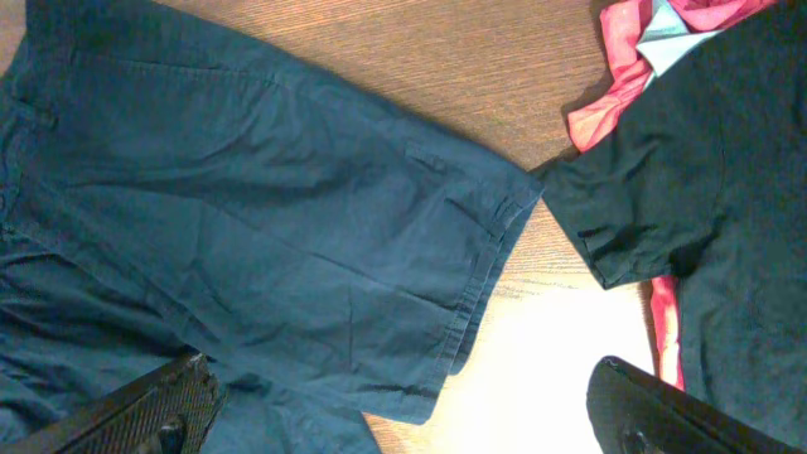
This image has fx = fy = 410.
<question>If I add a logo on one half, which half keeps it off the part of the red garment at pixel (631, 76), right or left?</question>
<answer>left</answer>
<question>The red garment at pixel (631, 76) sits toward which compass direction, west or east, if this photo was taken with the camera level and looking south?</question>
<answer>west</answer>
